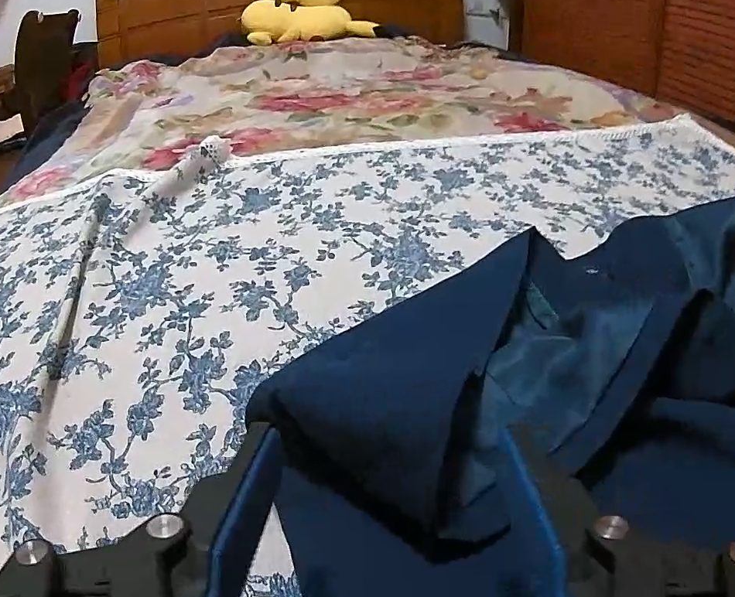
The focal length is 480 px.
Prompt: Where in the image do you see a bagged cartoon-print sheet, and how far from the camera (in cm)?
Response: I don't see any bagged cartoon-print sheet in this image.

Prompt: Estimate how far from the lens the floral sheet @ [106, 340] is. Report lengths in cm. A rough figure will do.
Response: 30 centimeters

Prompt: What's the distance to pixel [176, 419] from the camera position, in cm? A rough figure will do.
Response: 24 centimeters

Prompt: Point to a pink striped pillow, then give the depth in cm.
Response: I don't see the pink striped pillow anywhere in the frame.

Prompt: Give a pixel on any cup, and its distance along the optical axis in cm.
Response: No cup in view, so I can't say.

